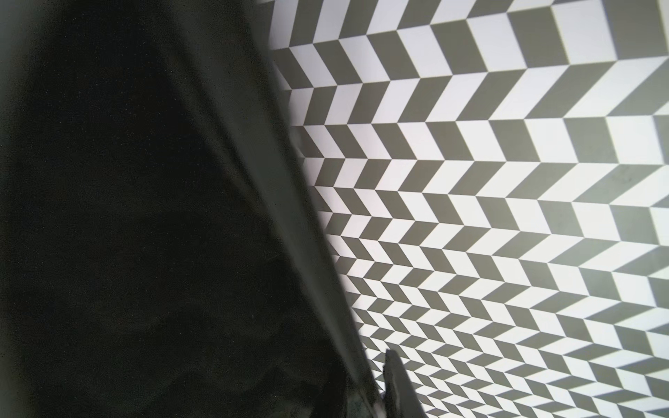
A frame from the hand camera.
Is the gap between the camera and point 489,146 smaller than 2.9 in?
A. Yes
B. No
B
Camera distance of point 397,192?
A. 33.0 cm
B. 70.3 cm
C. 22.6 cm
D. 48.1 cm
C
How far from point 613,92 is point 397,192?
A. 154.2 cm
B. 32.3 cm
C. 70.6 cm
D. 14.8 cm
D
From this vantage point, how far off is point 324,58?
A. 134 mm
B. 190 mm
B
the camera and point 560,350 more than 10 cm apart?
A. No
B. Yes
B
